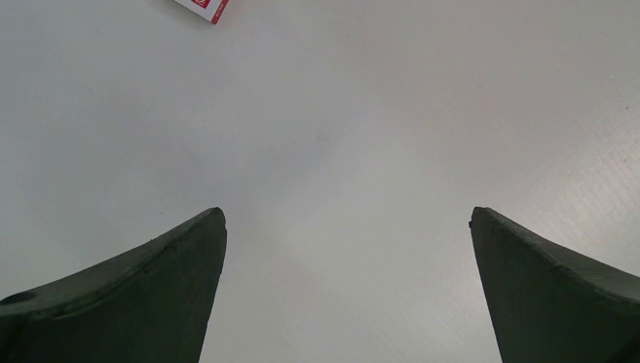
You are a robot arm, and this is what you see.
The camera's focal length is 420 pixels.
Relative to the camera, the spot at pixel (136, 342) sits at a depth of 4 in.
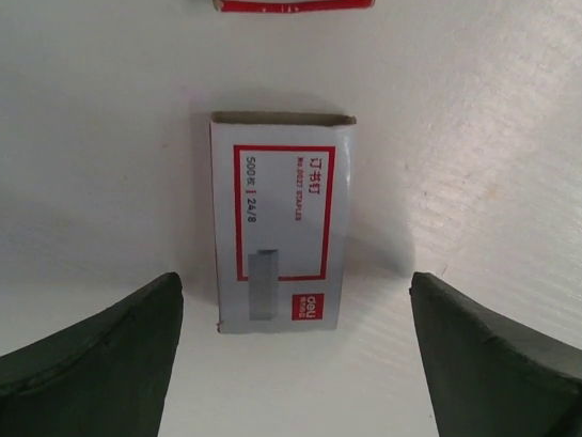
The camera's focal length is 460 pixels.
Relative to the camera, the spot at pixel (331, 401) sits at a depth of 7 in.
